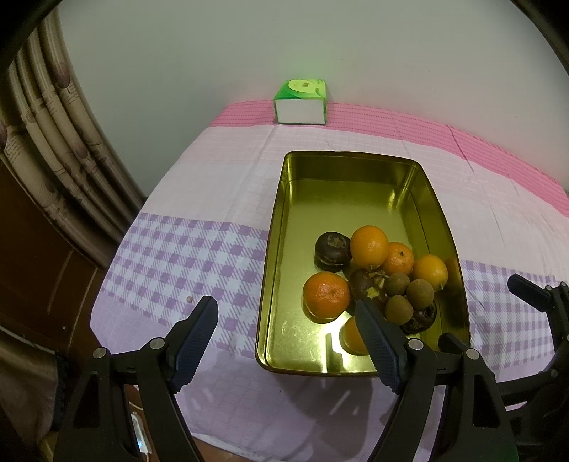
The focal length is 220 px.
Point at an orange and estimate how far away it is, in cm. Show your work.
Pixel: (324, 292)
Opposite edges: (326, 271), (326, 320)
Size in the image = 320 - 271 = 49 px
Physical size: about 4.1 cm
Depth = focal length * physical size / size in the image = 220 * 4.1 / 49 = 18.4 cm
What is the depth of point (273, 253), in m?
0.200
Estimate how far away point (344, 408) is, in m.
0.142
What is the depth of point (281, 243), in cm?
23.4
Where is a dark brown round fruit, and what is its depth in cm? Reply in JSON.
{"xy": [395, 286], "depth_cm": 16.5}
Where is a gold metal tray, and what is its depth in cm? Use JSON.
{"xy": [326, 191], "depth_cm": 27.2}
